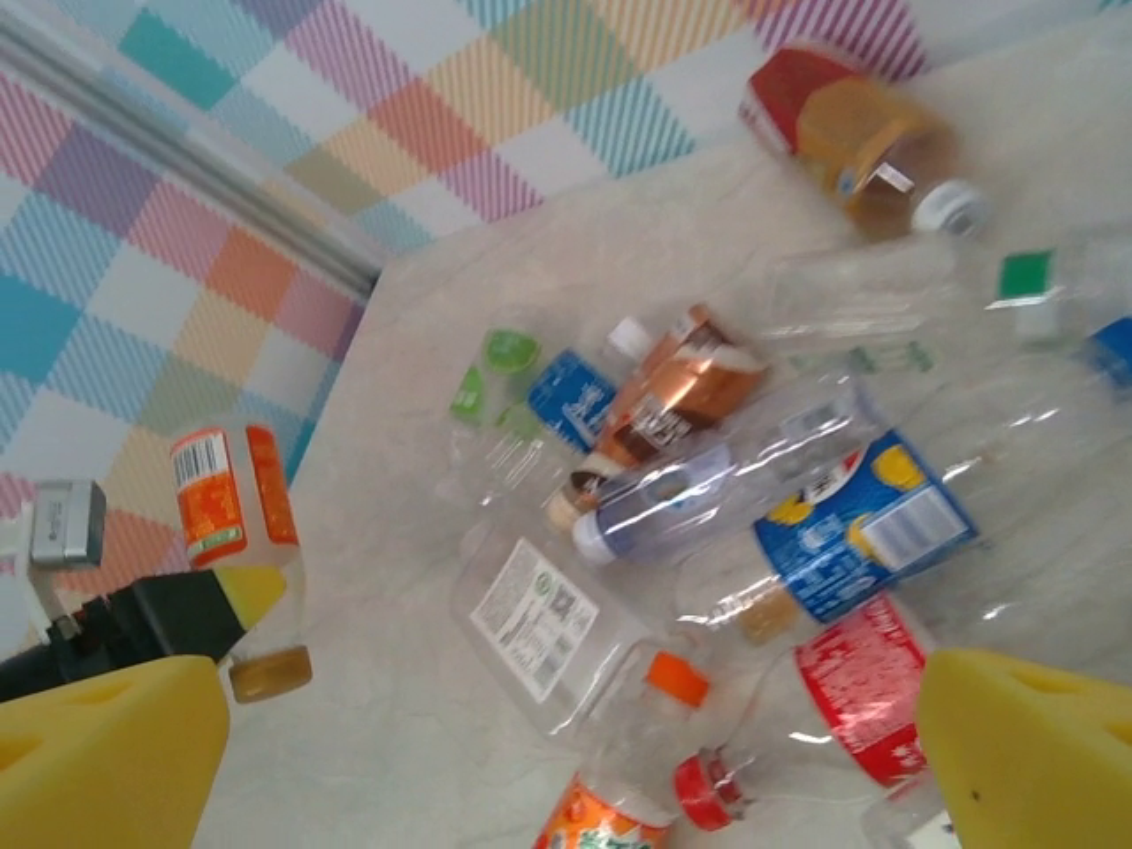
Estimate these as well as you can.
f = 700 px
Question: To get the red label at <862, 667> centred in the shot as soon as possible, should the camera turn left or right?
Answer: right

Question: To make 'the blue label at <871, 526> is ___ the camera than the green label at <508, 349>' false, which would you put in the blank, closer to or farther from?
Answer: farther from

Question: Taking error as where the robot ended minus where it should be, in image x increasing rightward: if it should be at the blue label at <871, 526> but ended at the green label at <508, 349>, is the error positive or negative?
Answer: negative

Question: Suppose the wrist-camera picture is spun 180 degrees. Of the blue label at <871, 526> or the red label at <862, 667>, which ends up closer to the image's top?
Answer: the red label

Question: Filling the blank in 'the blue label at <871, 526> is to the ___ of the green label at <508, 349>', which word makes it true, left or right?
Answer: right

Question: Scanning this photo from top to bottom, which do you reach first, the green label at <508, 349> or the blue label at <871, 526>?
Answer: the green label

